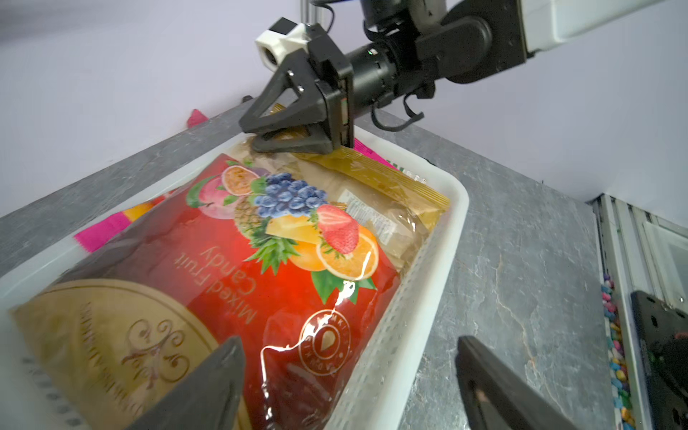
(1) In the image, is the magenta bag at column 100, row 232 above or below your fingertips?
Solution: Above.
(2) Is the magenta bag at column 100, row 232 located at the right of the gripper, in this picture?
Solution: No.
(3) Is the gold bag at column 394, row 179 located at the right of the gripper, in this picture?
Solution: Yes.
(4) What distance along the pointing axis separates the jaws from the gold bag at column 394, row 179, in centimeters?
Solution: ~16.4 centimeters.
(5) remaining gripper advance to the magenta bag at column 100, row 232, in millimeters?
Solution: ~100 millimeters.
